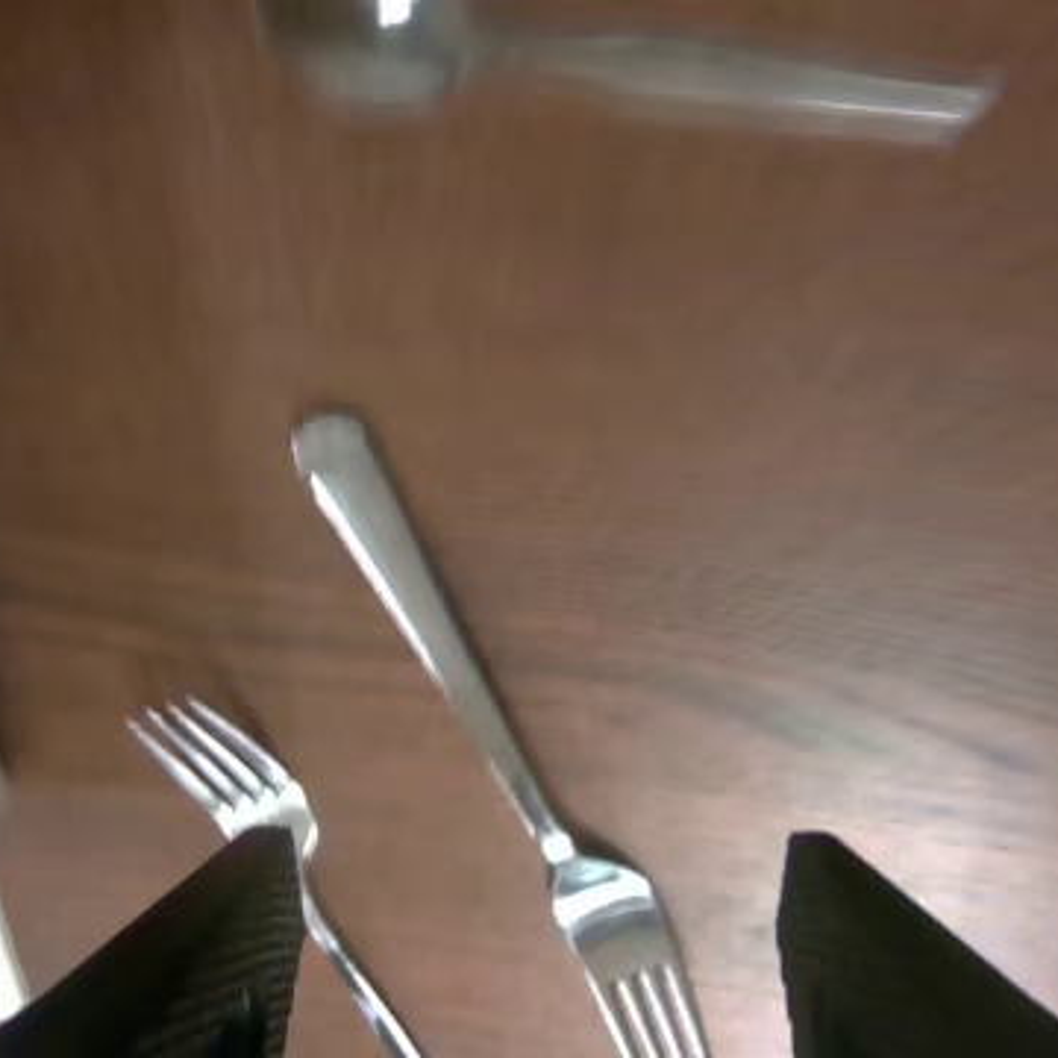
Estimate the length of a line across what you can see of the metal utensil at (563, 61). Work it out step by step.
Real size ≈ 14.4 cm
Edges: (274, 42), (993, 91)
Size in the image = sqrt((993 - 274)^2 + (91 - 42)^2) = 721 px
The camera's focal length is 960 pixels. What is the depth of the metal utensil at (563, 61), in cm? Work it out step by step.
Depth = focal length * real size / size in the image = 960 * 14.4 / 721 = 19.2 cm
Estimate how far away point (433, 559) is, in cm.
22.2
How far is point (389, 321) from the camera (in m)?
0.208
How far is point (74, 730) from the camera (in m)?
0.244
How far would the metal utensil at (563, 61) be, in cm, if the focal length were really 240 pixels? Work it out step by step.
Depth = focal length * real size / size in the image = 240 * 14.4 / 721 = 4.8 cm
